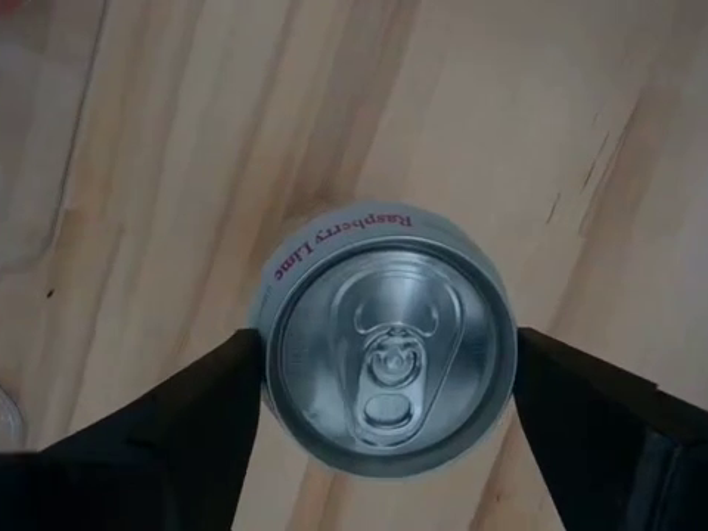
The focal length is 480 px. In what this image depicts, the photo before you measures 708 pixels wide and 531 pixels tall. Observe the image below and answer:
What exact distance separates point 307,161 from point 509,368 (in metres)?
0.13

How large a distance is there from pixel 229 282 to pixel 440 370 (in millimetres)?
130

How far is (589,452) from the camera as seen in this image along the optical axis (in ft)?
0.25

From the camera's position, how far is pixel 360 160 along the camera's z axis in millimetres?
209

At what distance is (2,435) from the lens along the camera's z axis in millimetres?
208

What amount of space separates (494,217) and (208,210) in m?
0.13

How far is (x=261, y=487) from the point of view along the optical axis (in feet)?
0.75

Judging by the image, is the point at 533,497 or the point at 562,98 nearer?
the point at 562,98

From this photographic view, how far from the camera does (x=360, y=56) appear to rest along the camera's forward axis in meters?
0.20

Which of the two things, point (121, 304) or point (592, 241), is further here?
point (592, 241)

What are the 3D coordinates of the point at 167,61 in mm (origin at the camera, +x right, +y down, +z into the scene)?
(-76, -84, 192)

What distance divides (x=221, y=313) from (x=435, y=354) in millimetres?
133

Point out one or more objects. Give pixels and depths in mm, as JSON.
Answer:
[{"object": "white can", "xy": [387, 351], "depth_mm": 103}]

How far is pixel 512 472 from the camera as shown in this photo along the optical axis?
24.6 centimetres

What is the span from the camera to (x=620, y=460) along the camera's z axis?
2.74 inches

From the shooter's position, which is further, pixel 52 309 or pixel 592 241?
pixel 592 241

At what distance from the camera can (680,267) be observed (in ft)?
0.78

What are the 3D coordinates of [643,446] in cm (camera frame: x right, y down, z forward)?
(3.9, 2.4, 6.5)
